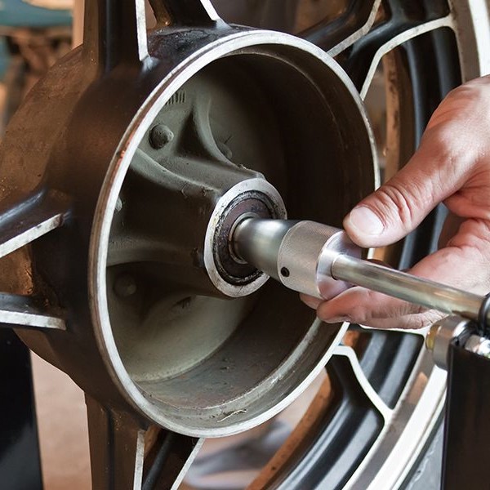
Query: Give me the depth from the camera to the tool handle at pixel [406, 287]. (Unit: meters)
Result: Approximately 0.521 meters.
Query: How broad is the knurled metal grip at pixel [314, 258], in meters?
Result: 0.036 meters
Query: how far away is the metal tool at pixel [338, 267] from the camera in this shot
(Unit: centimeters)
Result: 55.5 centimeters.
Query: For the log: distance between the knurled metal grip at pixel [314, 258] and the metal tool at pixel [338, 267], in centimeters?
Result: The distance is about 1.4 centimeters.
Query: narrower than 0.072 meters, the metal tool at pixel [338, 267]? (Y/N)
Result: Y.
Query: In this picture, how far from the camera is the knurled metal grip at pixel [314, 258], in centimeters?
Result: I'd estimate 55.9 centimeters.
